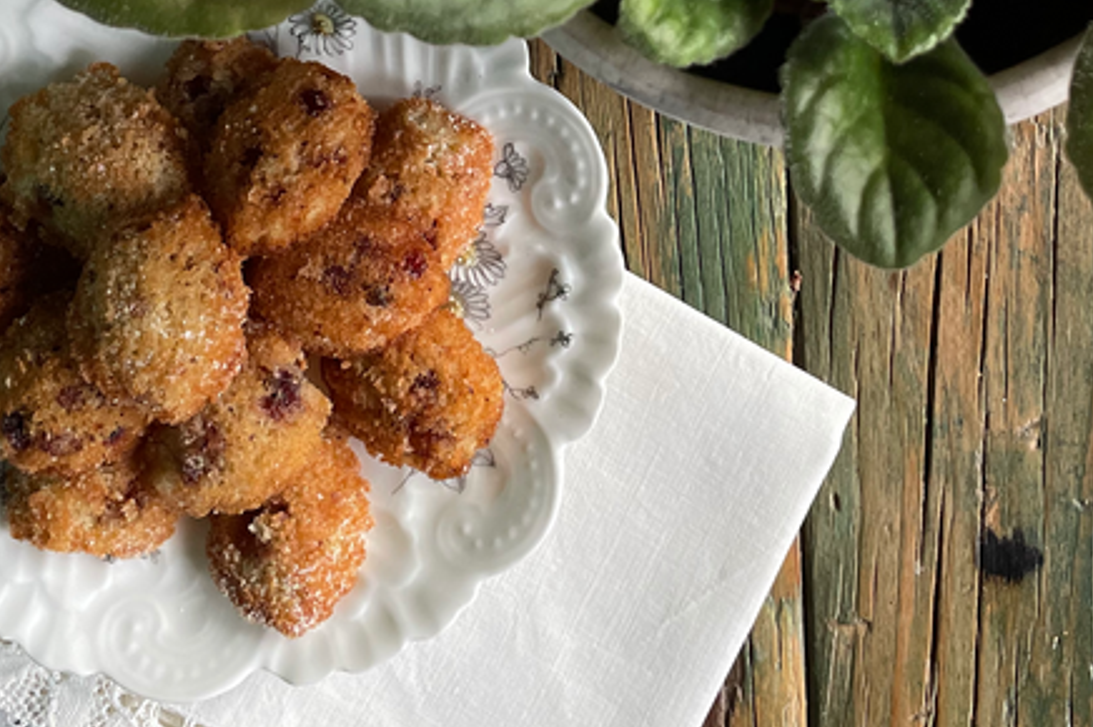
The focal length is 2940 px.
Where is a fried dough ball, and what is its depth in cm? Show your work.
Location: (161, 312)
Opposite edges: (159, 417), (179, 201)
Apparent size = √((179 - 159)² + (417 - 201)²) = 217 px
Physical size ≈ 4.1 cm
Distance = focal length · physical size / apparent size = 2940 · 4.1 / 217 = 55.5 cm
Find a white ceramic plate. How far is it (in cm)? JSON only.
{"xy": [169, 587], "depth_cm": 59.0}
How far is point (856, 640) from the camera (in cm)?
63.7
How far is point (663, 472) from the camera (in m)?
0.621
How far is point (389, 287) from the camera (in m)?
0.568
